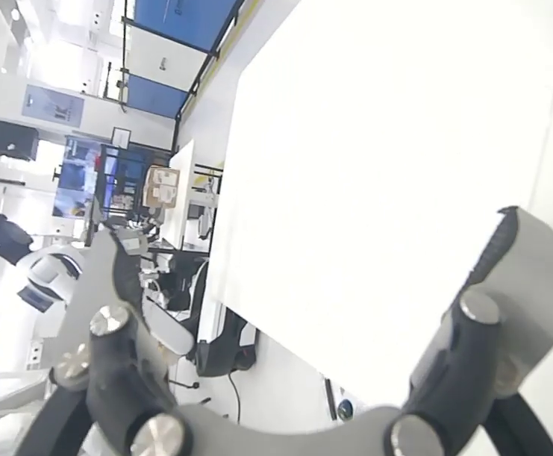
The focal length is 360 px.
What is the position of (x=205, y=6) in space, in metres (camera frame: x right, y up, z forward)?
(-0.642, 2.129, 3.172)

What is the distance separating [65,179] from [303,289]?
556.3 centimetres

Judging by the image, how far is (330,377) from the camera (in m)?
0.37

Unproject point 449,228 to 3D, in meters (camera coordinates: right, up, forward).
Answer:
(0.141, 0.000, 0.260)

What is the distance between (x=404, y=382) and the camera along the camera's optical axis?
0.913 feet

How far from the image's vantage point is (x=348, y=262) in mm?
372

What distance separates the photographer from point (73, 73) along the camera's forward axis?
5439 millimetres

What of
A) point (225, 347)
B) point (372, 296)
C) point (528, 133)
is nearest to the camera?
point (528, 133)

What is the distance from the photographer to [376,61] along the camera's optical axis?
37.2 cm

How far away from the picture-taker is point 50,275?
66.45 inches

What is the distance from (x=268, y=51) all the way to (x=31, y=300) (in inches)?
69.64

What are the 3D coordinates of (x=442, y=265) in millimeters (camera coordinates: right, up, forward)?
(136, -29, 261)

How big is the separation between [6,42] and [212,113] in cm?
406.0

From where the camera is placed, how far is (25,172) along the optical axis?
17.732 ft

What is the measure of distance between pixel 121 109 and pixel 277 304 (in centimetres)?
572.7

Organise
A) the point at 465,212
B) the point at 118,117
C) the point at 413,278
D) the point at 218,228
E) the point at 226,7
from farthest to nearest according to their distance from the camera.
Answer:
the point at 118,117 → the point at 226,7 → the point at 218,228 → the point at 413,278 → the point at 465,212

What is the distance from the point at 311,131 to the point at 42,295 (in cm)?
182.7

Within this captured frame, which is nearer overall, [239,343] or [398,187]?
[398,187]

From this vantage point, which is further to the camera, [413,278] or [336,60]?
[336,60]

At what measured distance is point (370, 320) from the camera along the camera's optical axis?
12.82 inches

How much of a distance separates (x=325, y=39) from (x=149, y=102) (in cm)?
542.2

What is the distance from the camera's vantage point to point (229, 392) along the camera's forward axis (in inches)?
99.92

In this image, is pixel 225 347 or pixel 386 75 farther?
pixel 225 347
